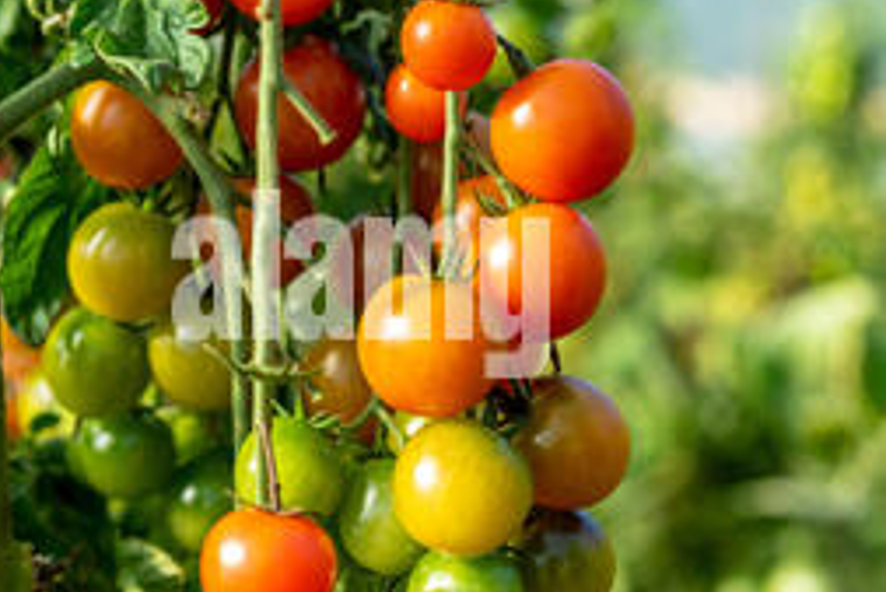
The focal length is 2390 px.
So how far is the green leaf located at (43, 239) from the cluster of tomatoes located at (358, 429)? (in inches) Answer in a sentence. The distance from the green leaf located at (43, 239) to the cluster of tomatoes located at (358, 429) is 4.1 inches.
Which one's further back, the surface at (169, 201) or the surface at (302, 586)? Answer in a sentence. Looking at the surface at (169, 201) and the surface at (302, 586), the one further back is the surface at (169, 201).
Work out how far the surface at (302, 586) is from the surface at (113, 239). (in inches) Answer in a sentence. The distance from the surface at (302, 586) to the surface at (113, 239) is 4.5 inches.
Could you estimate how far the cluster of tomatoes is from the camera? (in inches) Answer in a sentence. The image puts the cluster of tomatoes at a depth of 21.4 inches.
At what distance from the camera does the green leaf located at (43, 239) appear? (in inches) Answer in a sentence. The green leaf located at (43, 239) is at a depth of 23.4 inches.
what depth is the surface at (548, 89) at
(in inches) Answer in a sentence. The surface at (548, 89) lies at roughly 20.1 inches from the camera.
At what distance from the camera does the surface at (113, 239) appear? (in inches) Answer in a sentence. The depth of the surface at (113, 239) is 21.8 inches.
